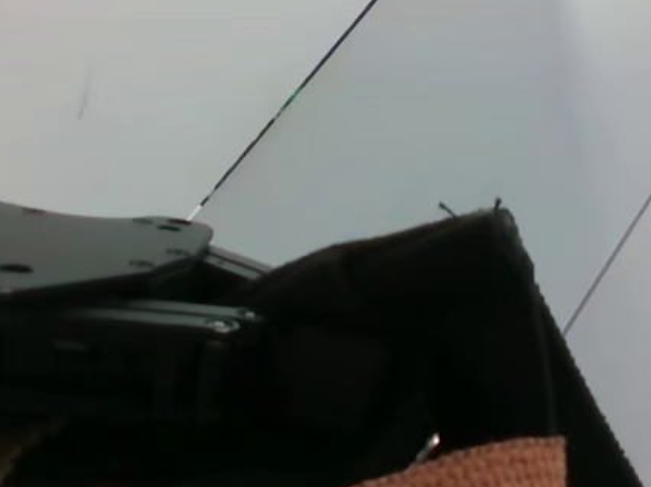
(1) Now determine: the surface at (300, 70) or the surface at (637, 23), which is farther from the camera?
Solution: The surface at (300, 70)
(2) The surface at (431, 167) is less than 380 millimetres from camera, true? (yes/no)
Solution: No
(3) what depth is the surface at (102, 178) at
Solution: 822 millimetres
(4) If I'm looking through this camera, how far away is the surface at (287, 144)?
Solution: 937 millimetres
(5) Compute the depth of the surface at (148, 85) in camera coordinates.
Solution: 833 millimetres
(6) Compute the depth of the surface at (8, 73) in camera coordinates.
Solution: 734 millimetres
